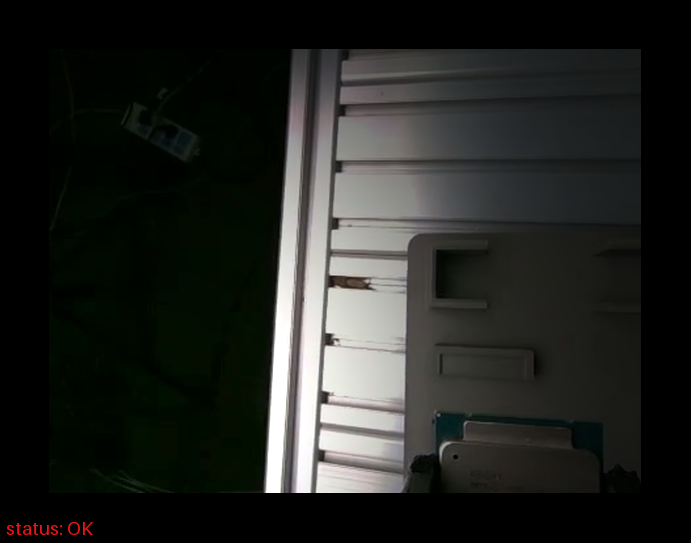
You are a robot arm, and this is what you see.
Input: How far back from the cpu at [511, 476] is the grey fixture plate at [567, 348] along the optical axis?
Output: Roughly 0.141 m.
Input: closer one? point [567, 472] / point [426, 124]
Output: Point [567, 472] is nearer.
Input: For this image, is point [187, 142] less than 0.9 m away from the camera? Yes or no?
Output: No
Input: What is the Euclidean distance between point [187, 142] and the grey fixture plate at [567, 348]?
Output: Close to 1.043 m.
